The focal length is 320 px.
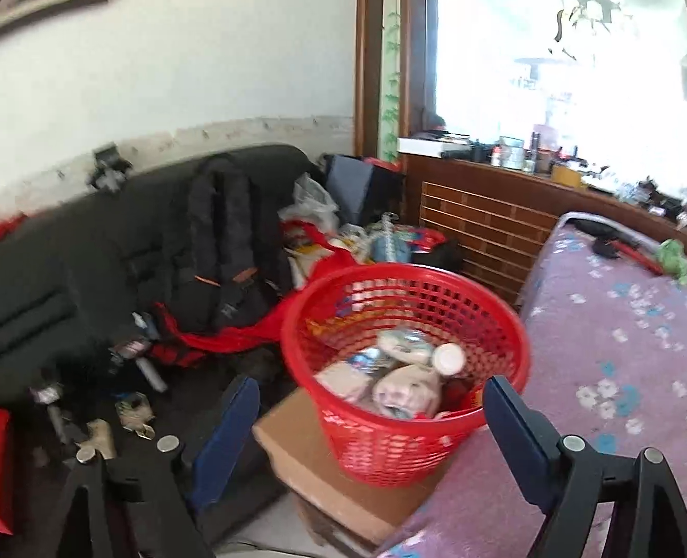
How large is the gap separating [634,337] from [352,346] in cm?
35.8

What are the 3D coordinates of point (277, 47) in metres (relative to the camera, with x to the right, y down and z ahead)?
(-0.316, -1.039, 1.113)

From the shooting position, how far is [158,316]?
730 mm

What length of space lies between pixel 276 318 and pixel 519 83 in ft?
4.089

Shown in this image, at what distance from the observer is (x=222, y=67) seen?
1.009m

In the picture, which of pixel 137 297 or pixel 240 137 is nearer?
pixel 137 297

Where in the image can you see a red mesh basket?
[395,450]

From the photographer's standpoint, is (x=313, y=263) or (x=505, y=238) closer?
(x=313, y=263)

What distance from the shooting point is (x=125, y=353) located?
612 mm

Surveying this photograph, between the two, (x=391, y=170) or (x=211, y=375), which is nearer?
(x=211, y=375)

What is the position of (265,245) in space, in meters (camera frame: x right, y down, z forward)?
(-0.197, -0.086, 0.781)

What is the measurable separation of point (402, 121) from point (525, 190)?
59.0cm

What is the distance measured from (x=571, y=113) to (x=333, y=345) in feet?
3.928

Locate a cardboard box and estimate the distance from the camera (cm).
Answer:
(312, 460), 32.6 cm

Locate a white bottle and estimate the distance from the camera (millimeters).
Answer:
(449,357), 269 millimeters

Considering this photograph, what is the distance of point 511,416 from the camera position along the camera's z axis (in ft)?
0.255

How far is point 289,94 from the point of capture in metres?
1.285

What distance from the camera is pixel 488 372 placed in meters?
0.266

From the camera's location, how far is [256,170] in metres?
1.048

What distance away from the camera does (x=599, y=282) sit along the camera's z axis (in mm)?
388
